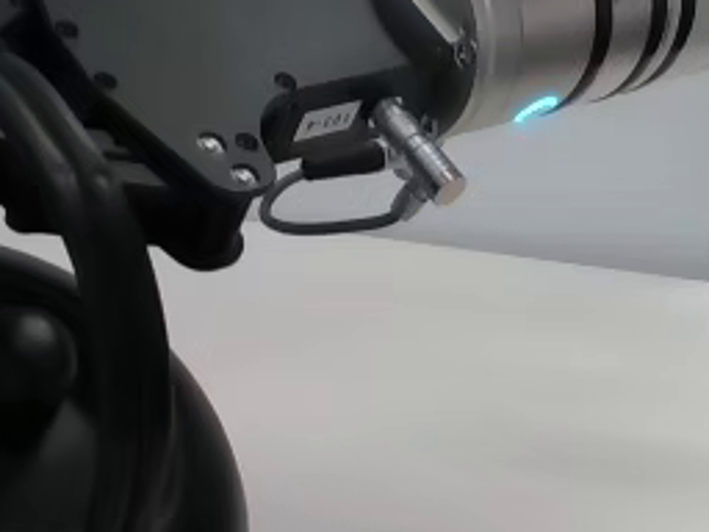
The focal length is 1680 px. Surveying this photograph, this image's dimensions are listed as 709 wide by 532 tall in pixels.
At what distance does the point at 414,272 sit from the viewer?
34.37 inches

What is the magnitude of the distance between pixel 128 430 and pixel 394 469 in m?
0.347

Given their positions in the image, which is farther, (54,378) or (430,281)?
(430,281)

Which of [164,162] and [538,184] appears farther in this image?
[538,184]

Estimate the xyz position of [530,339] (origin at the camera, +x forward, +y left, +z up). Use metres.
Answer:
(0.780, -0.082, -0.034)

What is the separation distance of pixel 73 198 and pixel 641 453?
0.409 m

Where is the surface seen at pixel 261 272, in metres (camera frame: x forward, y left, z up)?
(0.859, 0.047, -0.004)

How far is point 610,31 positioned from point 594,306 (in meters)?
0.427

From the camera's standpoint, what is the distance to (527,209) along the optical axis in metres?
0.914

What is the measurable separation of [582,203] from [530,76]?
19.93 inches

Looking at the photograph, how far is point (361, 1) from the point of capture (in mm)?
387

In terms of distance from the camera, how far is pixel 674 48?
17.42 inches

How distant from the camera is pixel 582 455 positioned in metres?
0.648

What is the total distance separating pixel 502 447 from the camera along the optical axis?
2.142ft

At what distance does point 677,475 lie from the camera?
2.080 ft

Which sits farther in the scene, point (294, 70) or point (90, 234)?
point (294, 70)

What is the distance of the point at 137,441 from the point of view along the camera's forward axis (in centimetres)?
28.8
